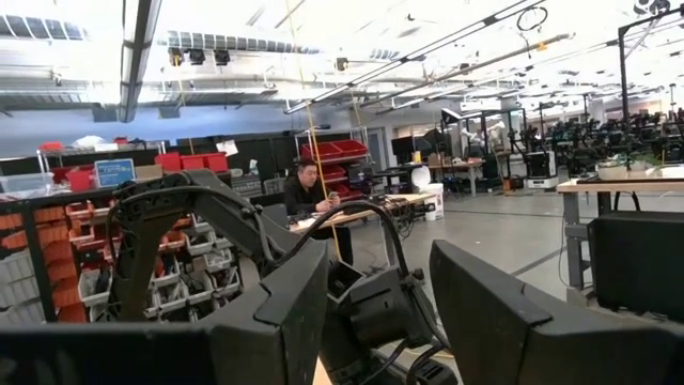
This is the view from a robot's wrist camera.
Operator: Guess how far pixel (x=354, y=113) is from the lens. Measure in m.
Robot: 5.72
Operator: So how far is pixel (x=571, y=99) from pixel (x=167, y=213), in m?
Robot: 6.43
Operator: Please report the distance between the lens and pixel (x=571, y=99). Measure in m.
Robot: 5.39
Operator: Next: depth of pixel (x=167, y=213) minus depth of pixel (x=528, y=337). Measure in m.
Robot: 0.38
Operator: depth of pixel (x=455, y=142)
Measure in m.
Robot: 5.76
